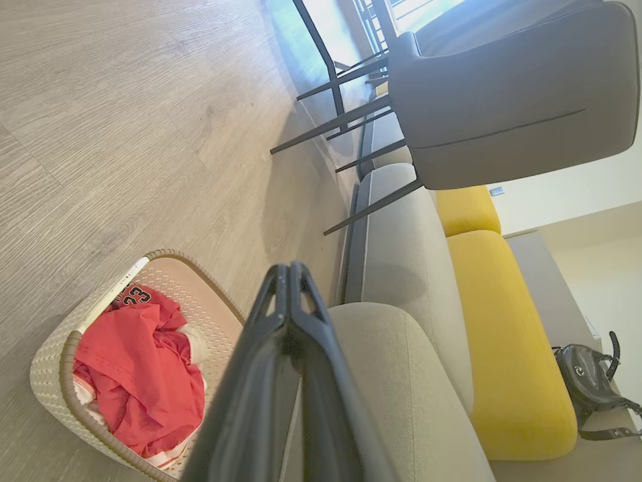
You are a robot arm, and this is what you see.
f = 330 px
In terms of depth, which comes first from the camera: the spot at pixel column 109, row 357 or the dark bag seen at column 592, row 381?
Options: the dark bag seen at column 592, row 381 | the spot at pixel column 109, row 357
the spot at pixel column 109, row 357
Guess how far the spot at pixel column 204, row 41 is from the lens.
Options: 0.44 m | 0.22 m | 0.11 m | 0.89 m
0.89 m
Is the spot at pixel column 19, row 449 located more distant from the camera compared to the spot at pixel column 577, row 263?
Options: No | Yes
No
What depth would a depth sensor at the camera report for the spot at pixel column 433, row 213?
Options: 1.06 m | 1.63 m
1.63 m
